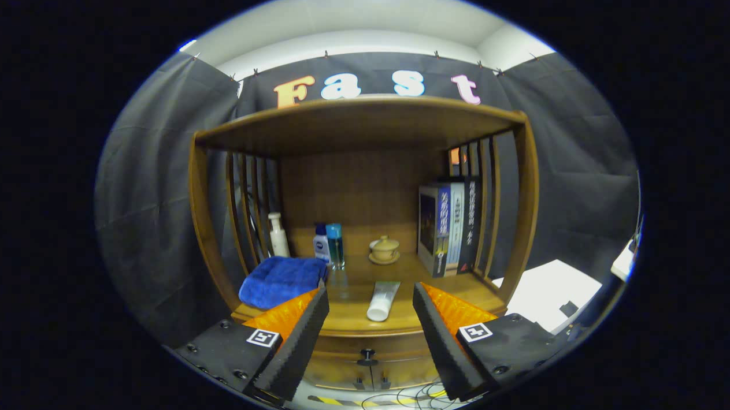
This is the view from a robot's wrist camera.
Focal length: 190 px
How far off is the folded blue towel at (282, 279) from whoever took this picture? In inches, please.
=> It's roughly 13.7 inches from the lens.
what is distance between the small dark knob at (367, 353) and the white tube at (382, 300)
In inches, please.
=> 5.3 inches
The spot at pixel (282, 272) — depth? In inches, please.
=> Estimated at 14.9 inches.
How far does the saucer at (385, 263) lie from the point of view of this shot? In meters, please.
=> Roughly 0.510 meters from the viewpoint.
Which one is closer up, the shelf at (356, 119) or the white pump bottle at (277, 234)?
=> The shelf, I think.
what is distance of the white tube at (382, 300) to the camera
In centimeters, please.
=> 30.1 centimeters or so.
